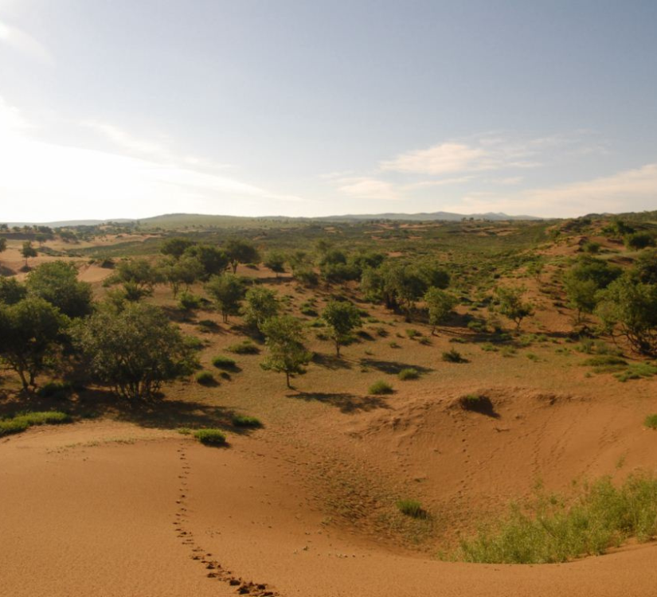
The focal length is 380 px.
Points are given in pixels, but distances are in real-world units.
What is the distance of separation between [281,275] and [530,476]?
61.1 metres

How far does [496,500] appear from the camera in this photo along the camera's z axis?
650 inches

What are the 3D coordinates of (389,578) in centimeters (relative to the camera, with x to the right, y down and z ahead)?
(141, 650, 893)

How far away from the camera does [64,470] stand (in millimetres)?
13867

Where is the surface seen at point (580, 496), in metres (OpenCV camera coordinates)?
(9.45, 7.41, 14.39)

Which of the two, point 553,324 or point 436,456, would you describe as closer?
point 436,456

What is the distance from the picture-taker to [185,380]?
30.5 m

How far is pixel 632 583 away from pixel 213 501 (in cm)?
1171

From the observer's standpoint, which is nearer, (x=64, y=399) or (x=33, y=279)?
(x=64, y=399)

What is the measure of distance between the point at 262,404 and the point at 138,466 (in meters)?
12.1

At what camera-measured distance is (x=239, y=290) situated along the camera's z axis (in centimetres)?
4675

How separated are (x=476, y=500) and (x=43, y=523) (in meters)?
15.7

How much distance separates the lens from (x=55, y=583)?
25.1 ft

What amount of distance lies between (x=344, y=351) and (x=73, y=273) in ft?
117

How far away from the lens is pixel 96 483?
43.0ft

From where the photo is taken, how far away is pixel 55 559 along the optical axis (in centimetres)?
847

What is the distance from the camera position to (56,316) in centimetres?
2886

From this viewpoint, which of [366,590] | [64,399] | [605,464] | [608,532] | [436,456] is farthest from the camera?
[64,399]

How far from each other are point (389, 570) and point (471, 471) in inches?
432

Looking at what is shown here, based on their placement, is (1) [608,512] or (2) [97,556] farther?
(1) [608,512]

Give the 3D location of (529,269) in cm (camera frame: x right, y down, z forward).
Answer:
(3327, -482, 6375)

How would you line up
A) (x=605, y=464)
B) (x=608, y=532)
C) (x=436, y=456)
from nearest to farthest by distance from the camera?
(x=608, y=532)
(x=605, y=464)
(x=436, y=456)

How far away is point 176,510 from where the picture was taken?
12352 mm
